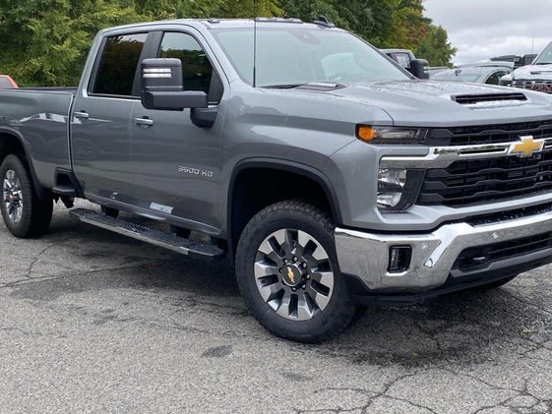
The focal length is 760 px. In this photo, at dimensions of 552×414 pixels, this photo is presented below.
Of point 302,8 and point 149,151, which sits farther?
point 302,8

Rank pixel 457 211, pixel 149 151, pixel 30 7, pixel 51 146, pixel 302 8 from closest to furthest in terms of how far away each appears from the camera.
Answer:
pixel 457 211 < pixel 149 151 < pixel 51 146 < pixel 30 7 < pixel 302 8

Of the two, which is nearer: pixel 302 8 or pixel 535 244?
pixel 535 244

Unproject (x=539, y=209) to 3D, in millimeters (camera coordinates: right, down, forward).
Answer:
(1550, 17, 4452)

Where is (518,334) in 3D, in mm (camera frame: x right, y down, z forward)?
(1465, 774, 4593)

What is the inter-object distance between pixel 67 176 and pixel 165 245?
1805 mm

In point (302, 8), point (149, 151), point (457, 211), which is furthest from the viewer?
point (302, 8)

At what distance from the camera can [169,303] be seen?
5.36 meters

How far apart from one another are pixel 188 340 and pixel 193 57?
1.99m

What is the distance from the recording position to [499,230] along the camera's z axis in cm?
404

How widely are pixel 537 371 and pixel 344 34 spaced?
3.13 m

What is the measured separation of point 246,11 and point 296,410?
3634 centimetres

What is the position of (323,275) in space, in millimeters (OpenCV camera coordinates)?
(264, 385, 4258)

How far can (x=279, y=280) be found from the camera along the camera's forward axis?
4512 millimetres

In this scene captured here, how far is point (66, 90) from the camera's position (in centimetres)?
732

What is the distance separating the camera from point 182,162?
5.10 metres

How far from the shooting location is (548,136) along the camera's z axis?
445cm

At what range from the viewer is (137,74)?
5788 millimetres

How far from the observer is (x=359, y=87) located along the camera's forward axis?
469 centimetres

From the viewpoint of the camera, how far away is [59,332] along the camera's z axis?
15.6ft

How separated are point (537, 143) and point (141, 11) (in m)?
28.4

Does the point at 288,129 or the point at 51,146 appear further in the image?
the point at 51,146

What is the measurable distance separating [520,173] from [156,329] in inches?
94.2
